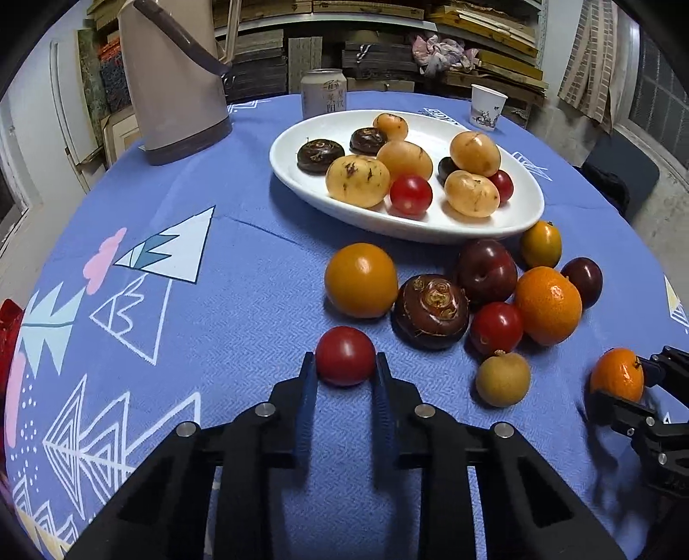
Prompt: Would you say the paper cup at (487, 107) or the orange-yellow tomato at (361, 280) is farther from the camera?
A: the orange-yellow tomato
B: the paper cup
Response: B

Prompt: Distance of the large mandarin at (548, 305) from the lens?
A: 0.107 meters
B: 0.495 meters
C: 0.230 meters
Response: A

Prompt: What is the true 3D distance from the paper cup at (487, 107) to the longan at (503, 378)?
A: 0.490 meters
B: 0.289 meters
Response: A

Prompt: I need the width of the small red tomato at (346, 361).
Response: 0.027 meters

